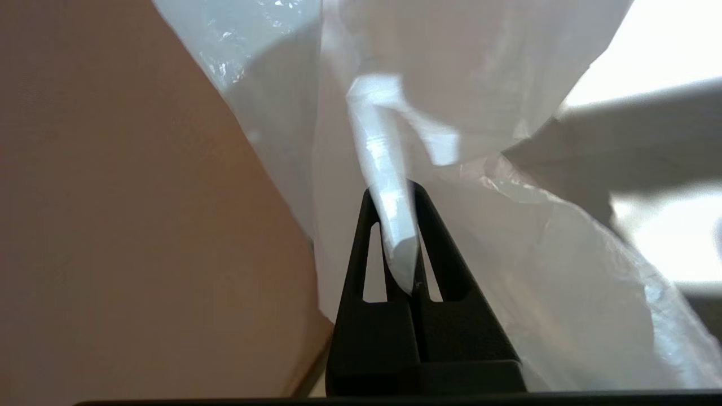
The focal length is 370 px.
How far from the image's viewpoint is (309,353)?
1.616 feet

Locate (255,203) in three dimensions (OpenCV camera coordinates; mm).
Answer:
(-129, -6, 449)

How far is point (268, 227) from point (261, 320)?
0.112 meters

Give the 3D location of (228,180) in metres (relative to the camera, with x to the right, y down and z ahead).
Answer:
(-0.151, -0.032, 0.418)

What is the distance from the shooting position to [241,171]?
0.437 metres

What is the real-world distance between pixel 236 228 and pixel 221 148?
9.3 cm

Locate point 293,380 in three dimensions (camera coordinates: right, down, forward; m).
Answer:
(-0.086, 0.216, 0.460)

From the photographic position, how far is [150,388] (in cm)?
31.7

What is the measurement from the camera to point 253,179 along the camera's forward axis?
0.452m

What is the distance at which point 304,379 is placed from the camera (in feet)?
1.543

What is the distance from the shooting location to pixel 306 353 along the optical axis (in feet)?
1.597

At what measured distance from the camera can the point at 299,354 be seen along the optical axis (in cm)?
47.7

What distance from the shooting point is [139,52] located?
1.109 ft

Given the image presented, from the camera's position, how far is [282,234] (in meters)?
0.485
